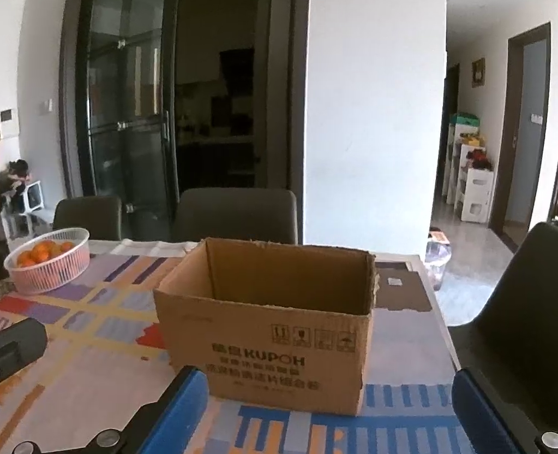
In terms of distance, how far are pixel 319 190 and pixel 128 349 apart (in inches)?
46.99

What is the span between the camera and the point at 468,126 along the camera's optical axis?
3.52 m

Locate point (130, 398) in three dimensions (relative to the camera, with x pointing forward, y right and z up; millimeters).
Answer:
(373, -207, -214)

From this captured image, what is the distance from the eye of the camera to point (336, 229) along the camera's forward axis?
156.6cm

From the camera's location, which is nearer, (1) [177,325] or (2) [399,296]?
(1) [177,325]

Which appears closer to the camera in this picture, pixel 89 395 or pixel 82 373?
pixel 89 395

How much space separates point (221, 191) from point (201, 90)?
2340 mm

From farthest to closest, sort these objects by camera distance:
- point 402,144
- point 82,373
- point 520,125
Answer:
point 520,125
point 402,144
point 82,373

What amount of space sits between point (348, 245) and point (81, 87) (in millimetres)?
1900

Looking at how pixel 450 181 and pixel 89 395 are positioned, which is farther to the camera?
pixel 450 181

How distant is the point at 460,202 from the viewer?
135.07 inches

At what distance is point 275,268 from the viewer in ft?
1.49

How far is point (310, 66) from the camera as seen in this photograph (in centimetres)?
135.2

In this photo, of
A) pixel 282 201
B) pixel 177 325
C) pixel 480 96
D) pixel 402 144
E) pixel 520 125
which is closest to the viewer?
pixel 177 325

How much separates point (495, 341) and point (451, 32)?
13.753ft

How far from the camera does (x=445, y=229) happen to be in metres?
3.08

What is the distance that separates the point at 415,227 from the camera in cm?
148.2

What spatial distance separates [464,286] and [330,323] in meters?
2.12

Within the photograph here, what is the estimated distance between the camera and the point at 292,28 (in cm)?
140.1

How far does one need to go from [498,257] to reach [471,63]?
2.86 m

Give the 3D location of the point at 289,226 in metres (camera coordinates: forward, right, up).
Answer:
(0.923, 0.030, 0.001)

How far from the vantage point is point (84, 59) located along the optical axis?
168.0cm

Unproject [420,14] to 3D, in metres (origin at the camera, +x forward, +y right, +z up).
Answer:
(1.161, 0.558, 0.954)
